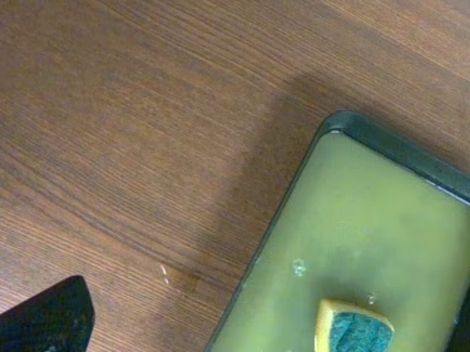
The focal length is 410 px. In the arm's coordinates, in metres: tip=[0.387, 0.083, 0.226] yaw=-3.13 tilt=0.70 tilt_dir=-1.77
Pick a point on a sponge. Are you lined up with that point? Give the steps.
Sponge: pixel (354, 331)
Where the gripper would land if it went straight down: (242, 261)
Gap right in the picture ~ 0.082 m
Gap up in the picture ~ -0.049 m
Picture right, in the arm's axes = (cos(yaw), sin(yaw)) = (cos(-3.13), sin(-3.13)) = (-1.000, -0.012)
Picture up, in the arm's axes = (-sin(yaw), cos(yaw)) = (0.012, -1.000)
Move = gap right * picture right + gap up * picture up = 0.082 * (-1.000, -0.012) + (-0.049) * (0.012, -1.000) = (-0.083, 0.048) m
Target = tip + move = (0.387, 0.083) + (-0.083, 0.048) = (0.304, 0.131) m
Length of the move = sqrt((-0.083)**2 + 0.048**2) = 0.096 m
Lined up (within 0.02 m)? 0.096 >= 0.02, so no
